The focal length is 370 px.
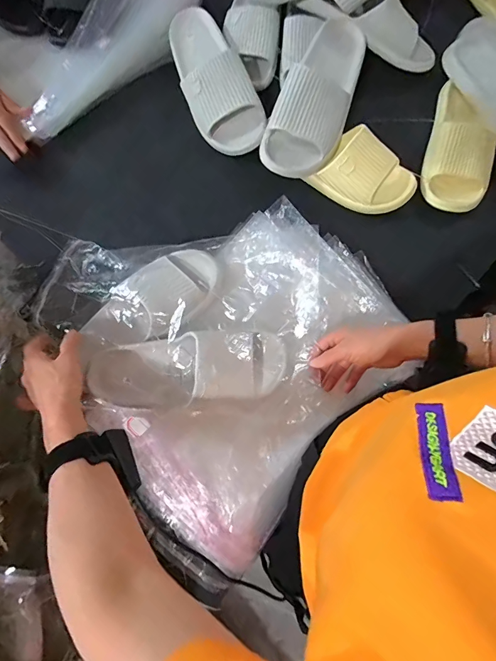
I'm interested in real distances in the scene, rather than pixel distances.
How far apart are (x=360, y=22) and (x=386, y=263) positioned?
16.20 inches

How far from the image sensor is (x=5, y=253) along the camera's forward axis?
54.7cm

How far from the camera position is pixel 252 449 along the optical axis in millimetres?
482

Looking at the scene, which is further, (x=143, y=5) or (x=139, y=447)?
(x=143, y=5)

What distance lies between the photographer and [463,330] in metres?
0.393

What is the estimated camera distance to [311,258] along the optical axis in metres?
0.528

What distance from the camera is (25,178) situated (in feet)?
2.002

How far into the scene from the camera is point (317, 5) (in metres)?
0.645

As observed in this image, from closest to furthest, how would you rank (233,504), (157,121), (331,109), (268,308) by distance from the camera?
(233,504), (268,308), (331,109), (157,121)

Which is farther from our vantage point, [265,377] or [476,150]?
[476,150]

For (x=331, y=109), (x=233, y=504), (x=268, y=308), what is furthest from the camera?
(x=331, y=109)

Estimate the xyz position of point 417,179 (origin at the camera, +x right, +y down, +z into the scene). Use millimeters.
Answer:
(282, -252, 615)

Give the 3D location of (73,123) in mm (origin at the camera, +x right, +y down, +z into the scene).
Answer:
(-303, -358, 640)

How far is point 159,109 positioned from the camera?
669mm

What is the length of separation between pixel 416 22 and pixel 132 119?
0.558 m

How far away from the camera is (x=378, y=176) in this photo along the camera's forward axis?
59.7cm

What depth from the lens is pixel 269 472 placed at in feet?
1.570

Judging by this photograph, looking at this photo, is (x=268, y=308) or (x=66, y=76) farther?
(x=66, y=76)

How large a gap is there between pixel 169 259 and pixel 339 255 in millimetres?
249

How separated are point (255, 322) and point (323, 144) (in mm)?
315

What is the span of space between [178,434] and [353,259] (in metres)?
0.350

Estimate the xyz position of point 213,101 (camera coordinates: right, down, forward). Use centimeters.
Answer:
(-5.7, -37.4, 60.4)

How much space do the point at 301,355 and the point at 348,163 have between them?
318 millimetres
